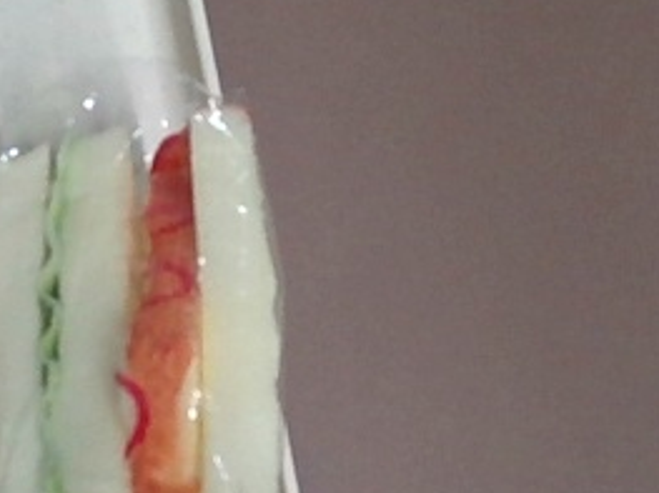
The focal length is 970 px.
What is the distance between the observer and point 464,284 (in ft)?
0.835

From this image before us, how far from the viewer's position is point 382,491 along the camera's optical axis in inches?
9.51

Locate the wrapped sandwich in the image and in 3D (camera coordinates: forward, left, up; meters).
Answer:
(131,439), at (0.127, 0.027, -0.026)

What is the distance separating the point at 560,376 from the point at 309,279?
0.079 metres

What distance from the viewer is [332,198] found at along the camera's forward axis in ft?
0.781

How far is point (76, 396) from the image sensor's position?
0.424 feet

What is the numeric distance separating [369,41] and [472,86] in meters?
0.031

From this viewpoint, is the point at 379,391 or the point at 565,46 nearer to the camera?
the point at 379,391

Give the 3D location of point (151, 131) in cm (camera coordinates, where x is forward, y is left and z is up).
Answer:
(21.6, 4.0, 2.6)

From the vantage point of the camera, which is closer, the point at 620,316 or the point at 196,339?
the point at 196,339

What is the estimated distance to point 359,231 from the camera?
24.1 cm

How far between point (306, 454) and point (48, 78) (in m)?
0.106

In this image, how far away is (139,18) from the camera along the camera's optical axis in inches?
8.49

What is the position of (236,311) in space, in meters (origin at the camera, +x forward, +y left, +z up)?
(0.139, 0.014, -0.009)

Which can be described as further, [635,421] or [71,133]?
[635,421]

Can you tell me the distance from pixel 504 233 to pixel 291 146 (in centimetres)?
6.4

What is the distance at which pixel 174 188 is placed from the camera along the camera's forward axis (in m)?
0.147

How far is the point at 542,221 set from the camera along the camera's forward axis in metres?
0.266
